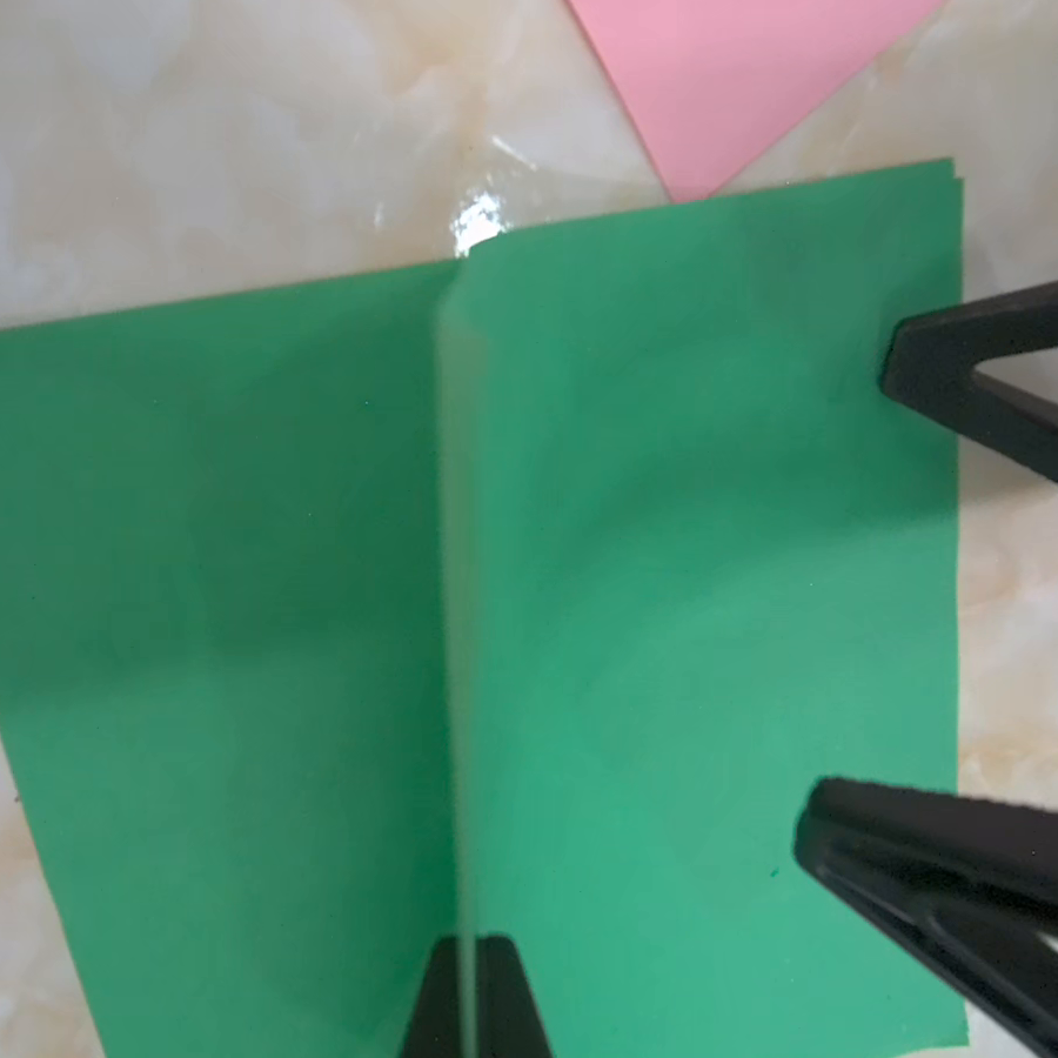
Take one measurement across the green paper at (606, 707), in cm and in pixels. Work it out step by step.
True span ~ 18.9 cm
Edges: (28, 818), (954, 641)
Span in the image = sqrt((954 - 28)**2 + (818 - 641)**2) = 943 px
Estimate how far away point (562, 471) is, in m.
0.145
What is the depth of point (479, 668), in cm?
15.0
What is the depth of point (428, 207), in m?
0.133
